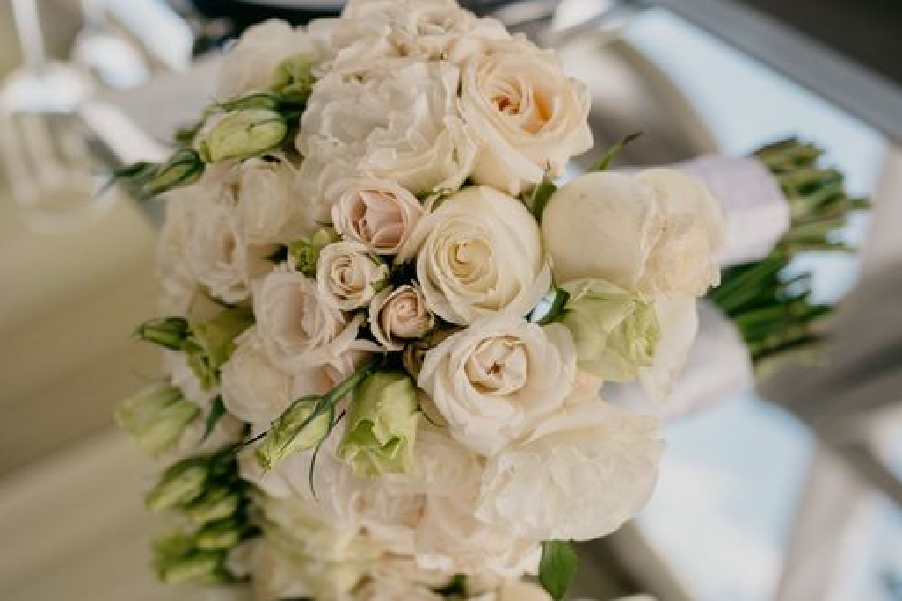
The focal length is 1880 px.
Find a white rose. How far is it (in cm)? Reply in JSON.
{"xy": [635, 232], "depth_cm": 71.3}
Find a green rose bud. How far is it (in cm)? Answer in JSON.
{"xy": [382, 426], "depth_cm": 69.1}
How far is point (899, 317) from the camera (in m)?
1.126
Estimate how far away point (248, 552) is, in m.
0.846
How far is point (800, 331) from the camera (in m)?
1.035
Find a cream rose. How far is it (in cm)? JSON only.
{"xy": [574, 473], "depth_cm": 69.5}
